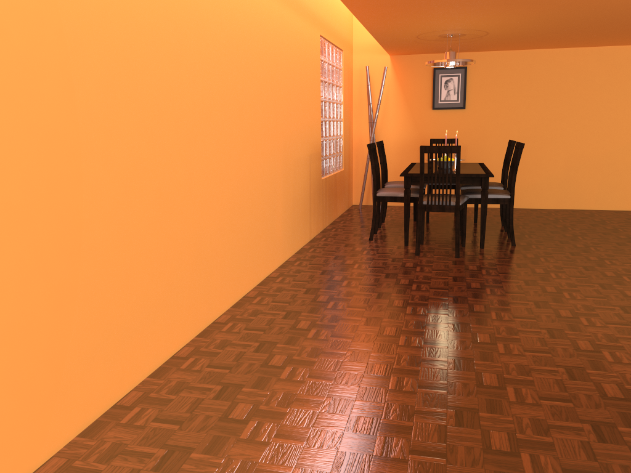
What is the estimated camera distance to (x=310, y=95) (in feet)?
14.6

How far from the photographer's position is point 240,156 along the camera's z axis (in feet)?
9.85

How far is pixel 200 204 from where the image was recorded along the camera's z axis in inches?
99.8

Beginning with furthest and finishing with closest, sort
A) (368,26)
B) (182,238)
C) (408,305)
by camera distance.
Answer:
(368,26)
(408,305)
(182,238)

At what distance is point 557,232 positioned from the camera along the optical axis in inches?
189

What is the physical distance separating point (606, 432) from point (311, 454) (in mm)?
925

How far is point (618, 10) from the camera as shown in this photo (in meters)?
3.83

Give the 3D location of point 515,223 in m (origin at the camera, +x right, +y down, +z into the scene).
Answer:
(1.93, -0.13, 5.27)

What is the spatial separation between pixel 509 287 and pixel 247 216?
1586mm

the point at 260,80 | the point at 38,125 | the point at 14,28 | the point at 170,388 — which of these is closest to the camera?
the point at 14,28

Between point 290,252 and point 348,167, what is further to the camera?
point 348,167

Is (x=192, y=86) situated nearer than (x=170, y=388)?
No

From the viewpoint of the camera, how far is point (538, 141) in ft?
19.7

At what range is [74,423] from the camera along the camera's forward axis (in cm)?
171

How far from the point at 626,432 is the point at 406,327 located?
1061 mm

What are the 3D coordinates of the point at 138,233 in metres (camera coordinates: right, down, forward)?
(-0.66, -0.01, 2.03)

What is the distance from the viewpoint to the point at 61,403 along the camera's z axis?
5.41 feet

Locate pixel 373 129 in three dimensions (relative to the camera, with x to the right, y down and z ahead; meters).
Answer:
(0.65, -1.19, 6.07)

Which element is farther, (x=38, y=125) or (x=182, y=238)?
(x=182, y=238)

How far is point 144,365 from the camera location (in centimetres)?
210

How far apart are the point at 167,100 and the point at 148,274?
705 mm

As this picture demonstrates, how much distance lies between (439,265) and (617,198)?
3.32m

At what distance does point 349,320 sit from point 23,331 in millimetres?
1562
